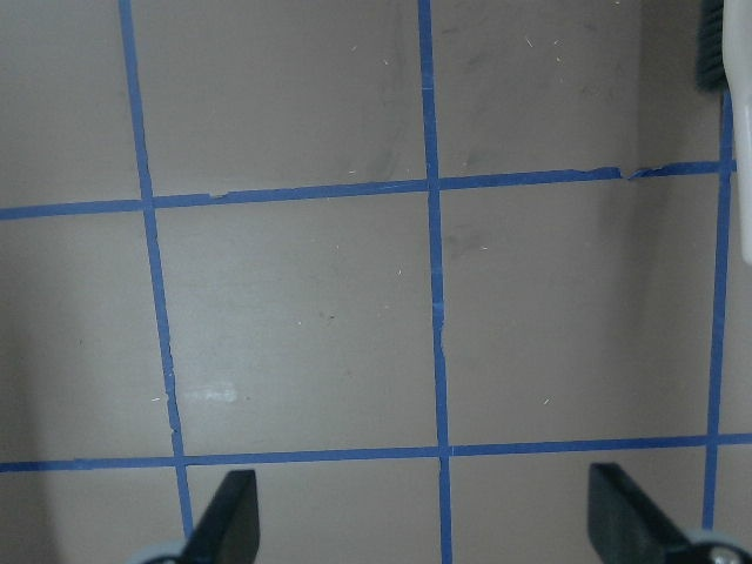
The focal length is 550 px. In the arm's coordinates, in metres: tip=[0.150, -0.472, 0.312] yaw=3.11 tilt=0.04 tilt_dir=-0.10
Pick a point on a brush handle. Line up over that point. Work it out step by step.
Brush handle: pixel (734, 67)
Where the gripper would land: (409, 313)
Gap right in the picture ≈ 0.233 m
Gap up in the picture ≈ 0.181 m
Picture right, in the arm's axes = (cos(yaw), sin(yaw)) = (cos(3.11), sin(3.11)) = (-1.000, 0.032)
Picture up, in the arm's axes = (-sin(yaw), cos(yaw)) = (-0.032, -1.000)
Move = gap right × picture right + gap up × picture up = 0.233 × (-1.000, 0.032) + 0.181 × (-0.032, -1.000) = (-0.239, -0.174) m
New position = tip + move = (0.150, -0.472) + (-0.239, -0.174) = (-0.089, -0.646) m
Distance to move = √((-0.239)² + (-0.174)²) = 0.296 m
Lined up already (within 0.02 m)? 0.296 ≥ 0.02, so no
